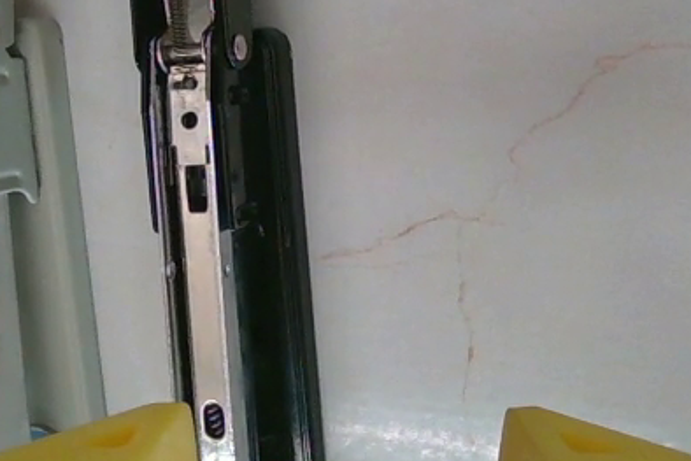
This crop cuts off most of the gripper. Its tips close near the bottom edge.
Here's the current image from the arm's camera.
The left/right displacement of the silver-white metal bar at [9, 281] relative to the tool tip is nine centimetres left.
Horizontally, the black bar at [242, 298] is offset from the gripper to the left.
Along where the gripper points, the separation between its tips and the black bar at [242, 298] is seven centimetres.
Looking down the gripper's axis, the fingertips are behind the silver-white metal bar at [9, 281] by eight centimetres.
